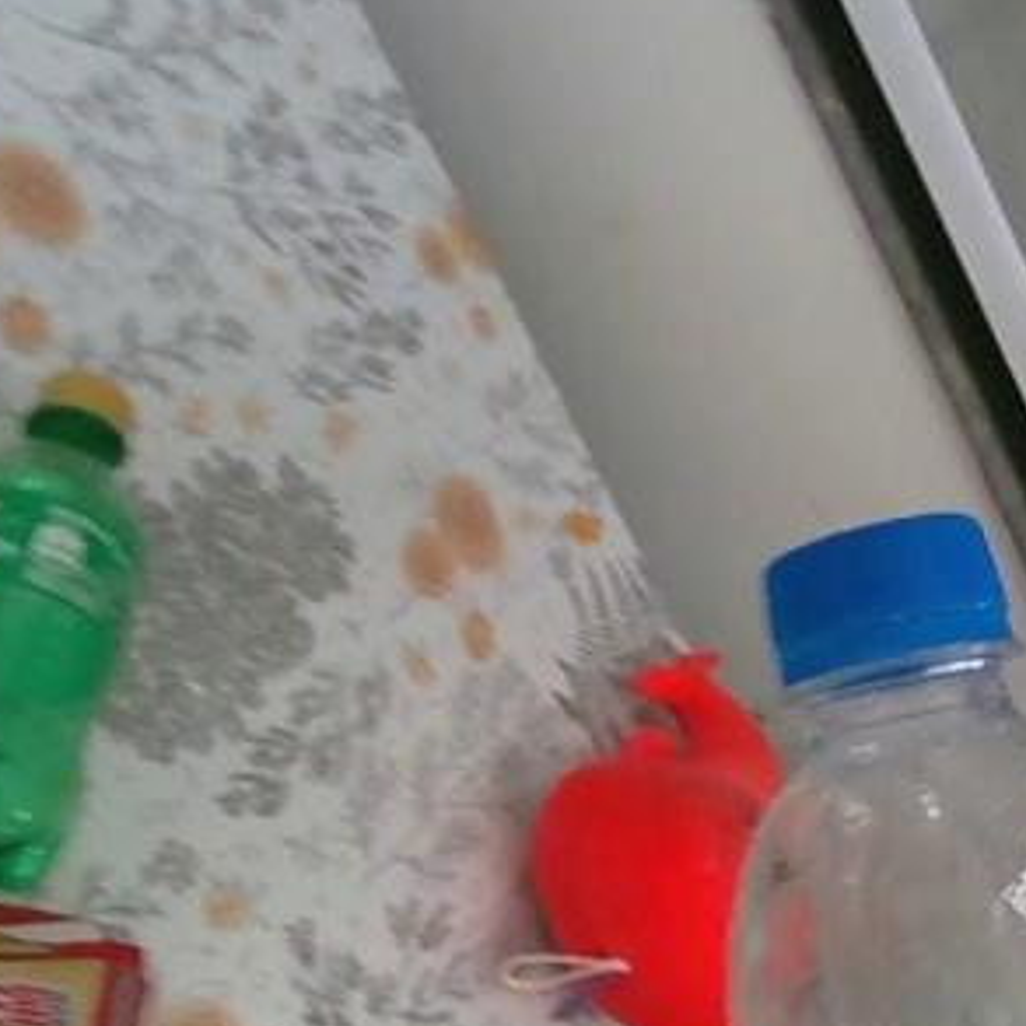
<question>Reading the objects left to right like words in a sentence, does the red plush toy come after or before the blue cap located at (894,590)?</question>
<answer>before</answer>
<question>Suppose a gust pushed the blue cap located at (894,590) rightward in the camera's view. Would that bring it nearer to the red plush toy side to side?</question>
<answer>no</answer>
